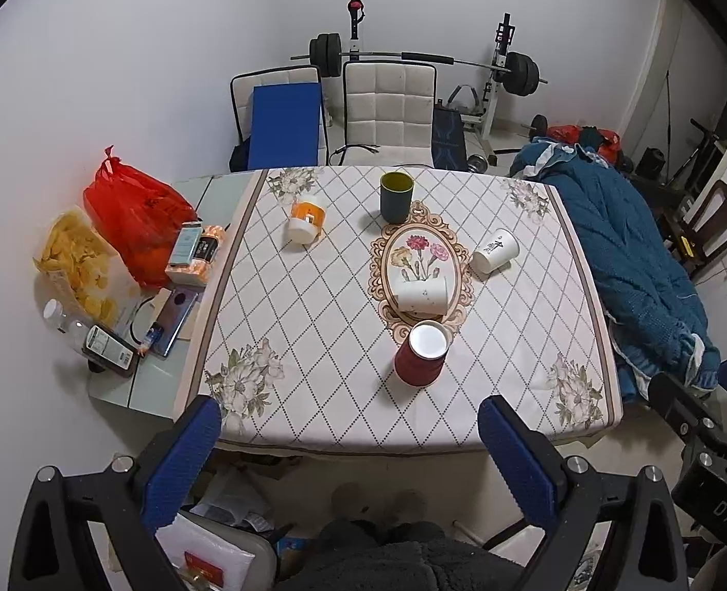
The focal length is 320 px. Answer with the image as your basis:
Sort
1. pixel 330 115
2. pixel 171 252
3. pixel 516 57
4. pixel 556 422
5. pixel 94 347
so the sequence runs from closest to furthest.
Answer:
pixel 94 347 < pixel 556 422 < pixel 171 252 < pixel 516 57 < pixel 330 115

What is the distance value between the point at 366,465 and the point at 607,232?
152.0 cm

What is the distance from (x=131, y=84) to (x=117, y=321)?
0.637 metres

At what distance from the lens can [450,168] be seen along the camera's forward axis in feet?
5.734

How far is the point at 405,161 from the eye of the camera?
4.390ft

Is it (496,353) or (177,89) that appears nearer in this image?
(496,353)

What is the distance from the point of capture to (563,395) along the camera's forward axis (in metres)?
0.504

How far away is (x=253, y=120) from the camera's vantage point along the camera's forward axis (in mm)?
1141

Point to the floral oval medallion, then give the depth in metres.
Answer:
[419,263], 0.658 metres

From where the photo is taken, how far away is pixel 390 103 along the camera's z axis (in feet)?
4.023

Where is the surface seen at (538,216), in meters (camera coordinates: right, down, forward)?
(0.473, -0.214, 0.743)

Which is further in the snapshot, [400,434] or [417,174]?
[417,174]

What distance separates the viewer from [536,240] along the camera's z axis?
0.699 metres

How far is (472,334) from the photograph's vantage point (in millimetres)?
575

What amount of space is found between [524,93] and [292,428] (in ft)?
7.558

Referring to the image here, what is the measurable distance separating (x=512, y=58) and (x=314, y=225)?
1.994 m

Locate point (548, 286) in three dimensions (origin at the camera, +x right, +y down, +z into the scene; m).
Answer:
(0.421, -0.022, 0.630)

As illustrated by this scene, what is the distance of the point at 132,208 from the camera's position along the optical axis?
534 millimetres
